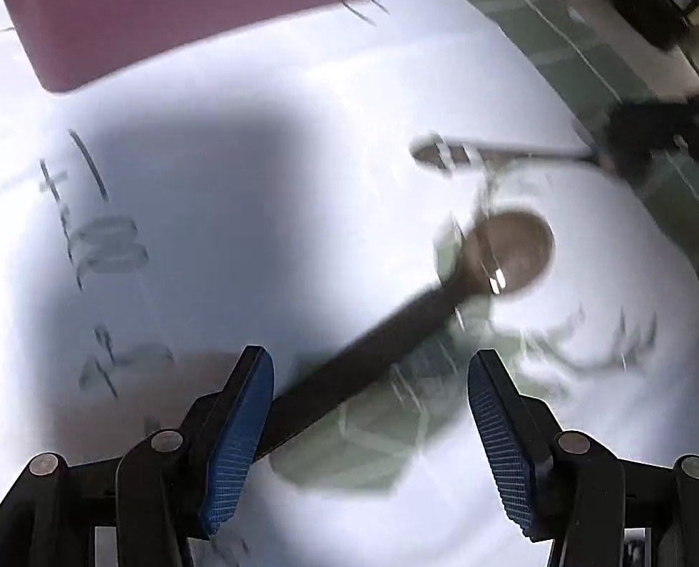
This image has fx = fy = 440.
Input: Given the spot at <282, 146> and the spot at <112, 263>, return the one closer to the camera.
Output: spot at <112, 263>
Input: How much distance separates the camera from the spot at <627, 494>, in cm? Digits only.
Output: 6.5
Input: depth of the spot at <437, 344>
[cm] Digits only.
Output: 14.2
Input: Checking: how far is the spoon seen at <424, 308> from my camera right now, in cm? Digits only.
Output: 14.6
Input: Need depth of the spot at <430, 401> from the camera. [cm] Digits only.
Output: 13.5
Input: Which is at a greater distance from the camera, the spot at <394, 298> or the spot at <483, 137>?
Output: spot at <483, 137>
